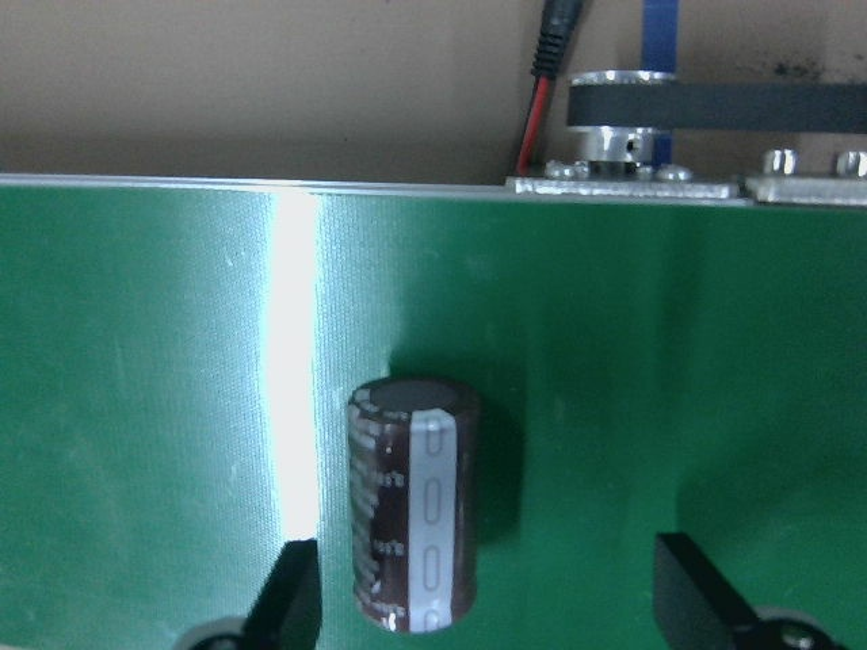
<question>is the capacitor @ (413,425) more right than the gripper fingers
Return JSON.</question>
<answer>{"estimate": false}</answer>
